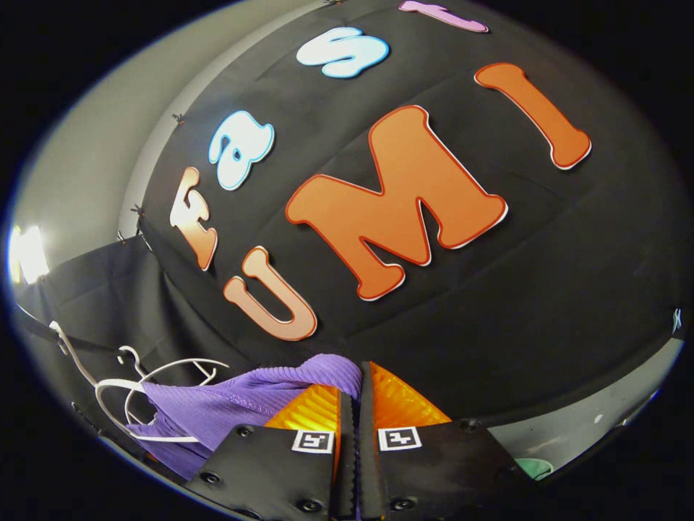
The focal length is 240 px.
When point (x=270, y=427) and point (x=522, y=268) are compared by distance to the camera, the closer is point (x=270, y=427).
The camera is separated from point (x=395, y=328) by 56 cm.
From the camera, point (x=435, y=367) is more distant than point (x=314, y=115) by 14 cm.
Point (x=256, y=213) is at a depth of 55 cm.
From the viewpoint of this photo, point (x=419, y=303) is 51 cm away.
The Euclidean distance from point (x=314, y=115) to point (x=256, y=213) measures 31 cm.
